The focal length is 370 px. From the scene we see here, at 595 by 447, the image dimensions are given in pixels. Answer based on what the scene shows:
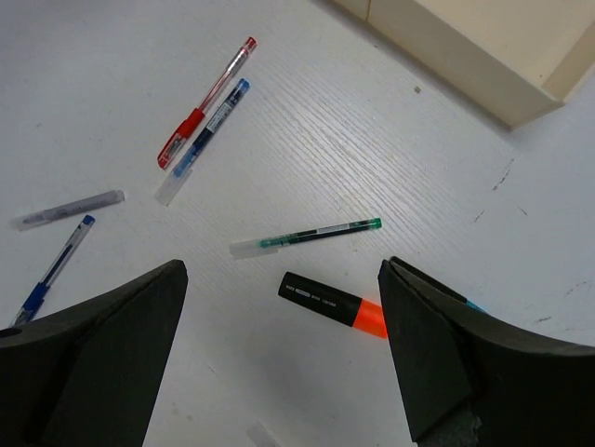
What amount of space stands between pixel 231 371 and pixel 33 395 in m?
0.304

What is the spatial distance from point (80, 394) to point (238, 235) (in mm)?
272

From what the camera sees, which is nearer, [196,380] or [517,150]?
[517,150]

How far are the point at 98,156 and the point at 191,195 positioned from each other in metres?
0.105

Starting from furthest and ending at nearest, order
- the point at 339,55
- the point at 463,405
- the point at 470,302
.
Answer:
the point at 339,55
the point at 470,302
the point at 463,405

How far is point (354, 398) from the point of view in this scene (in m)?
0.337

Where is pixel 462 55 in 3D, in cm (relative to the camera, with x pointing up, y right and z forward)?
(13.5, 12.8, 28.1)

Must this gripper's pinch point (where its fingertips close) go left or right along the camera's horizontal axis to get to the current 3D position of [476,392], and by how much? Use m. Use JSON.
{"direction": "right", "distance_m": 0.042}

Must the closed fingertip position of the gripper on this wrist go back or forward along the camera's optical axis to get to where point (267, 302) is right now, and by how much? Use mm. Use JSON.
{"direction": "forward", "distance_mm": 195}

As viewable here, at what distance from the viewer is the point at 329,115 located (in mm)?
339

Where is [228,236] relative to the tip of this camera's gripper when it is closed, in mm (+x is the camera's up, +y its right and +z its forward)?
(10, -60, 199)

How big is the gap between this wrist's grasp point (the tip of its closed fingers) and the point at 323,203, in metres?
0.197

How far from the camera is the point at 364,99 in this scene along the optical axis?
0.336 m

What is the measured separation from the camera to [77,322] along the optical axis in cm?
8.3

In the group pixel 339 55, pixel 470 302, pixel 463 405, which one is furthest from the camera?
pixel 339 55

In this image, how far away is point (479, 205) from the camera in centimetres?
32.6

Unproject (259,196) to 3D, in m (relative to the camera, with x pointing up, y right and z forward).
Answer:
(0.031, -0.036, 0.346)

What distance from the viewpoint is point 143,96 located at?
357 mm

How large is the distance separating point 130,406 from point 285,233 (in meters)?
0.249

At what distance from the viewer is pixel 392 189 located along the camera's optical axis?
33.4cm

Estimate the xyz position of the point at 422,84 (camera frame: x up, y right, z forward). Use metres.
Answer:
(0.132, 0.114, 0.331)

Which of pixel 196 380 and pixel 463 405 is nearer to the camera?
pixel 463 405

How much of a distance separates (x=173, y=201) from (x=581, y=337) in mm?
393

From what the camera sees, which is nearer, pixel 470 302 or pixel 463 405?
pixel 463 405

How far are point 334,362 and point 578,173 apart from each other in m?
0.276

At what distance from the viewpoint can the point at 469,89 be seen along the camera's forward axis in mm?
316

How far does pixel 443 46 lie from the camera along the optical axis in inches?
11.25
